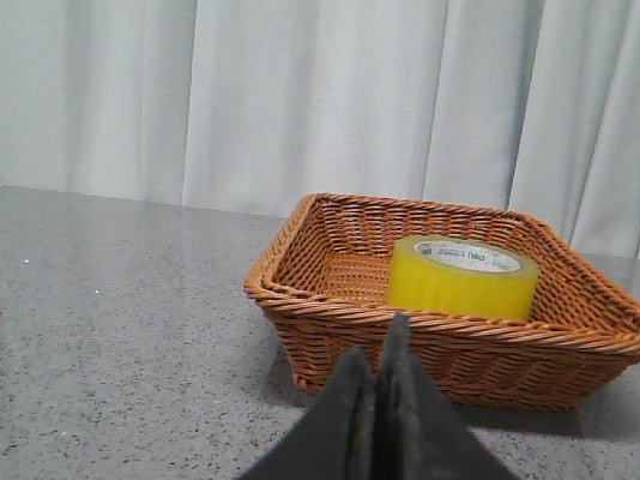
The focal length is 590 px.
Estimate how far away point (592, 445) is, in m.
0.332
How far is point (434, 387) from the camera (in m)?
0.101
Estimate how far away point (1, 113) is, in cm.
75.0
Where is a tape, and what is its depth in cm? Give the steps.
Location: (462, 276)
Edges: (391, 269), (535, 284)
Size in pixels = sqrt((535 - 391)^2 + (284 - 269)^2) = 145 px
Physical size ≈ 10.4 cm
Depth = focal length * physical size / size in pixels = 590 * 10.4 / 145 = 42.3 cm
